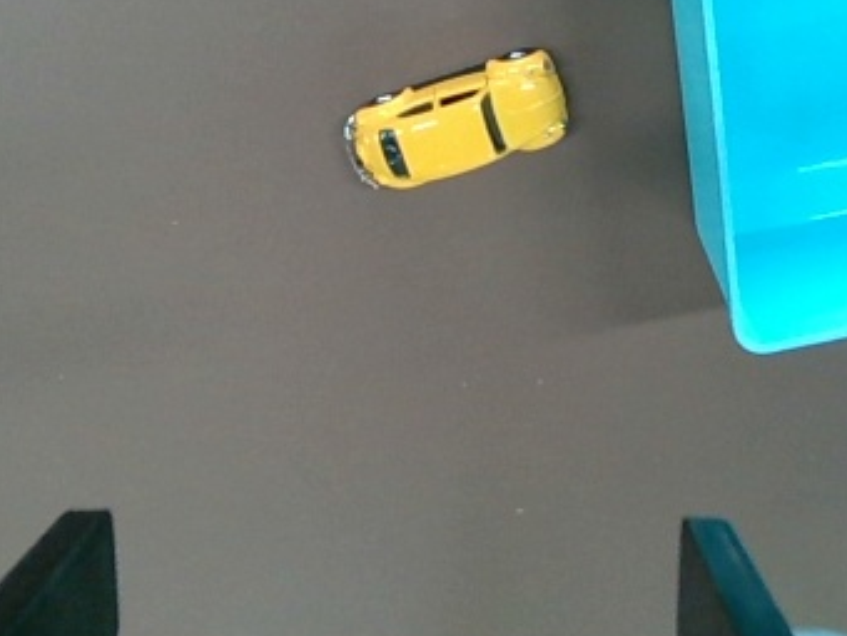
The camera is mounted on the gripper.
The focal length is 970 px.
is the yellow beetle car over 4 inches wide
No

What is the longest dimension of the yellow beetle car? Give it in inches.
4.3 inches

